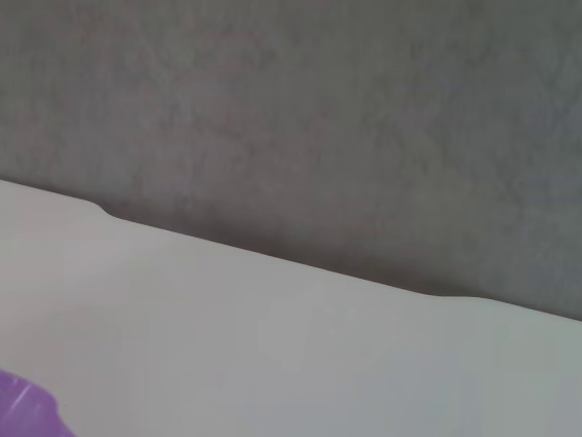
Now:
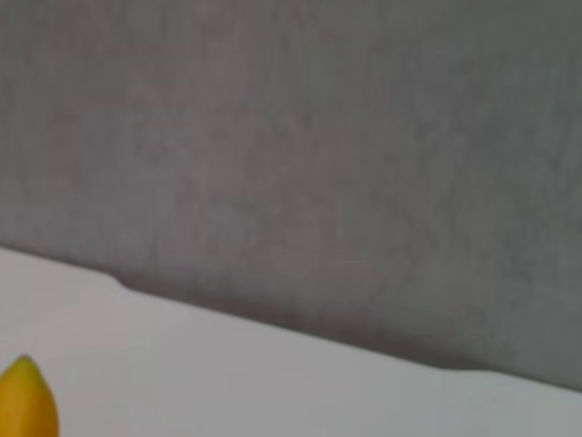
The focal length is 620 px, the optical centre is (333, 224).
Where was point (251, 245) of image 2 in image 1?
[237, 171]
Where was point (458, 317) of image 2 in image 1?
[448, 244]
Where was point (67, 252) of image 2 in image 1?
[48, 179]
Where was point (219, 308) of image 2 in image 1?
[205, 237]
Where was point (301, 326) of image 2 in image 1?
[289, 254]
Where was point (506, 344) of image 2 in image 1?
[496, 271]
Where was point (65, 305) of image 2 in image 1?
[46, 232]
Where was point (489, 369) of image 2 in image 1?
[477, 296]
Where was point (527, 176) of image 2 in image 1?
[523, 96]
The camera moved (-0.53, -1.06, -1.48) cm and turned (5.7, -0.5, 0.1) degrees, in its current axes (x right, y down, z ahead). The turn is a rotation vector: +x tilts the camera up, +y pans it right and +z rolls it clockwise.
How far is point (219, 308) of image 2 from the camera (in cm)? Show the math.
In image 1: (205, 237)
Lens distortion: small
Corrected for the turn = (205, 237) rotated by (-5.7, 0.5, -0.1) degrees = (210, 299)
Disparity in x = 210 - 219 = -9 px, too small to triangulate
Depth ≈ 63.3 cm
